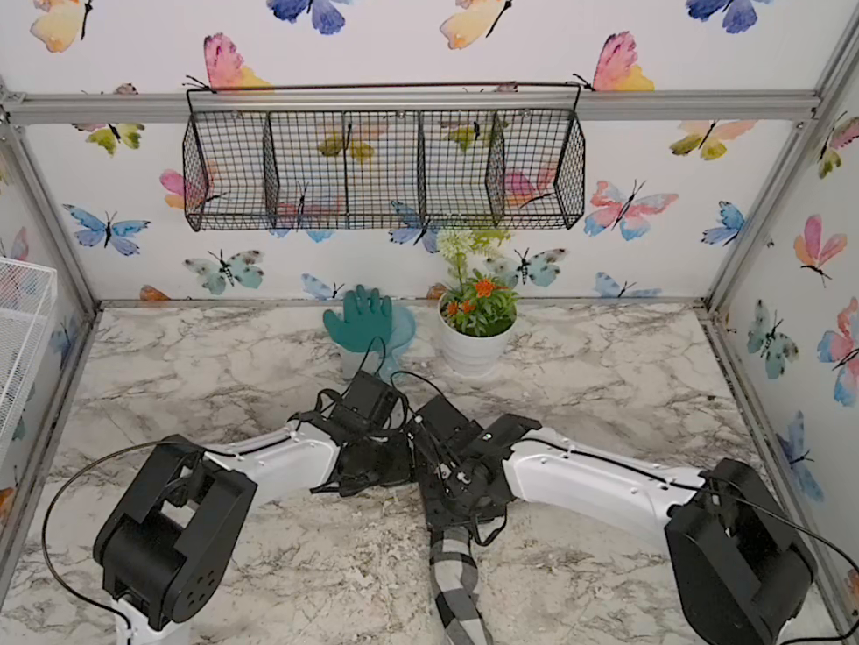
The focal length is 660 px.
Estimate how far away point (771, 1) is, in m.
0.86
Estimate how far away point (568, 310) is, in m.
1.23
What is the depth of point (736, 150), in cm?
102.6
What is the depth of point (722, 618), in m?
0.49
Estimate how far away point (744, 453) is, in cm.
103.1
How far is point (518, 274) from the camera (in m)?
1.24
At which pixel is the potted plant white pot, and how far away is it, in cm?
(476, 319), 102.5 cm
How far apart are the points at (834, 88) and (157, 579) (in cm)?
106.4
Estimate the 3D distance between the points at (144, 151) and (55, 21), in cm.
20.5
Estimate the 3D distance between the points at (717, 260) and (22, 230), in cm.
119.6
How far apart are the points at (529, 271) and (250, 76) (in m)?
0.60
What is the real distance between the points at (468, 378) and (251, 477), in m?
0.63
